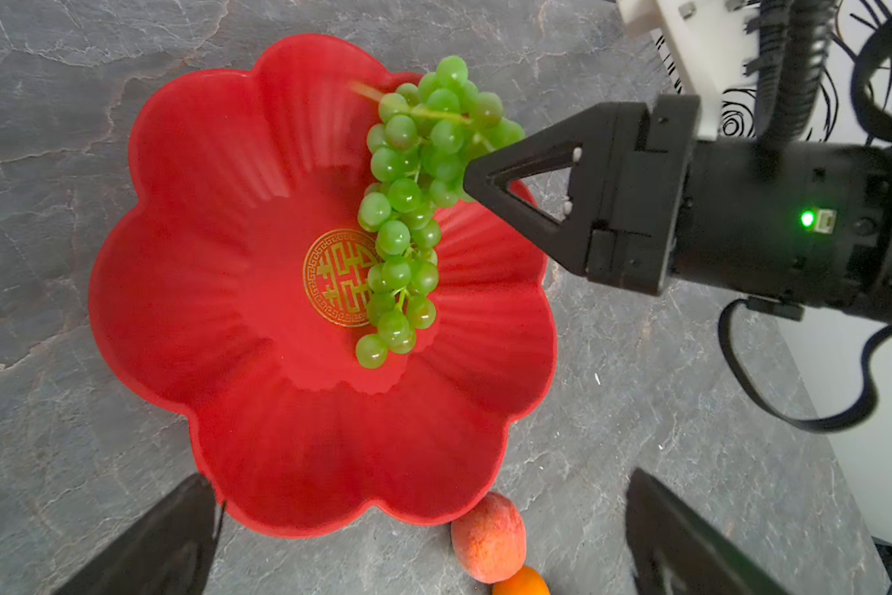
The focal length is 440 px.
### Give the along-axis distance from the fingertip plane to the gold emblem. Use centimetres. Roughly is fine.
17

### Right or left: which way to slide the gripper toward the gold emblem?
left

